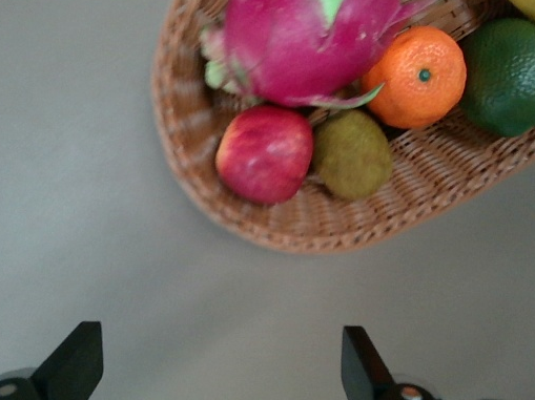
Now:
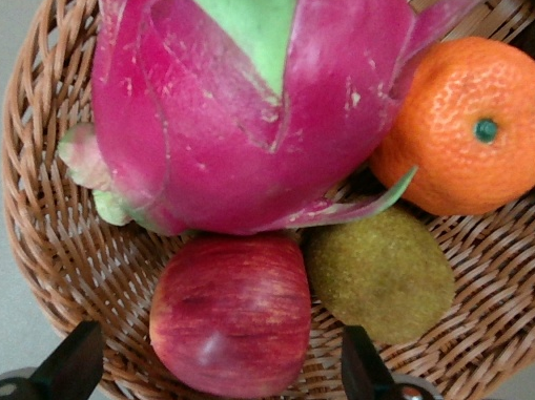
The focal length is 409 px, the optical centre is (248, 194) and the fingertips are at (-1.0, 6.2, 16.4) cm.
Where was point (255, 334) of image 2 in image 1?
[282, 155]
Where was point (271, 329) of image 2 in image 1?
[290, 155]
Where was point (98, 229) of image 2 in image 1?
[196, 91]
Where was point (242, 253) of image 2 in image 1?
[282, 115]
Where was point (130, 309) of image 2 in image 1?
[204, 143]
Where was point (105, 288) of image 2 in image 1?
[195, 128]
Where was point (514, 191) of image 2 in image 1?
[431, 112]
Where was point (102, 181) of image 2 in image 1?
[218, 56]
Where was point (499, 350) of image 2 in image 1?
[406, 210]
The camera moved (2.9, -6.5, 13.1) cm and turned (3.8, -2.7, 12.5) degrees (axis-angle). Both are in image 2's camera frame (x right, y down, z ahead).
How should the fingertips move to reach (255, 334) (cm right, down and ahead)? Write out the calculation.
Match in image 1: (282, 155)
Lens distortion: small
With the camera's turn undone = (282, 155) rotated by (-3.8, 2.7, -12.5) degrees = (295, 173)
Disparity in y = 173 - 334 = -161 px
Pixels from centre = 173 - 194 = -21 px
Depth = (focal length · move down - pixels from centre · move ahead) / disparity = (409 · (-6.5) - (-21) · 13.1) / (-161) = (-2658.5 - (-275.1)) / (-161) = -2383.4 / (-161) = 14.8 cm
Right of the camera = (x - centre x) · depth / focal length = (255 - 248) · 14.8 / 409 = 0.3 cm
Down from the camera = (y - centre y) · depth / focal length = (334 - 194) · 14.8 / 409 = 5.1 cm
Offset = (right, down, depth) - fingertips = (0.3, 5.1, 14.8) - (-1.0, 6.2, 16.4) = (1.3, -1.1, -1.6) cm
Between the fingers? maybe
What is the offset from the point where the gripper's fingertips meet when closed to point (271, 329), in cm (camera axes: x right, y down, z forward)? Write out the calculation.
Match in image 1: (290, 155)
Lens distortion: small
With the camera's turn undone = (290, 155) rotated by (-3.8, 2.7, -12.5) degrees = (303, 172)
Disparity in y = 172 - 329 = -157 px
Pixels from centre = 172 - 194 = -22 px
Depth = (focal length · move down - pixels from centre · move ahead) / disparity = (409 · (-6.5) - (-22) · 13.1) / (-157) = (-2658.5 - (-288.2)) / (-157) = -2370.3 / (-157) = 15.1 cm
Right of the camera = (x - centre x) · depth / focal length = (271 - 248) · 15.1 / 409 = 0.8 cm
Down from the camera = (y - centre y) · depth / focal length = (329 - 194) · 15.1 / 409 = 5.0 cm
Offset = (right, down, depth) - fingertips = (0.8, 5.0, 15.1) - (-1.0, 6.2, 16.4) = (1.8, -1.2, -1.3) cm
Between the fingers? maybe
